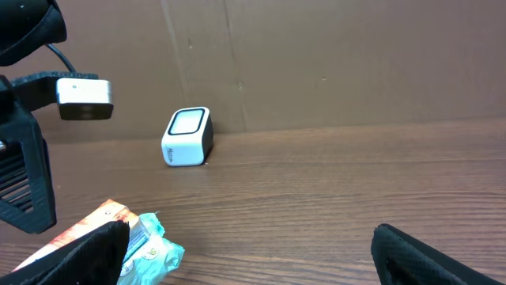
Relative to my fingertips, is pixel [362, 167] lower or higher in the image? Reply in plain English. In the image, pixel [362, 167] appears higher than the fingertips.
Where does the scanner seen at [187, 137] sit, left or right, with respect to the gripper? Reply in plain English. Left for the scanner seen at [187, 137].
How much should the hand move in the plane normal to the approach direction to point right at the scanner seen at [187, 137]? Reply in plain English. Move 13.0 cm left and 13.6 cm down.
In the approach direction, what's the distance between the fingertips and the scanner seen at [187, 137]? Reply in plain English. Around 40.2 cm to go.
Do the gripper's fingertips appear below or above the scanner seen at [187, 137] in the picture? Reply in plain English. The gripper's fingertips appear below the scanner seen at [187, 137] in the picture.
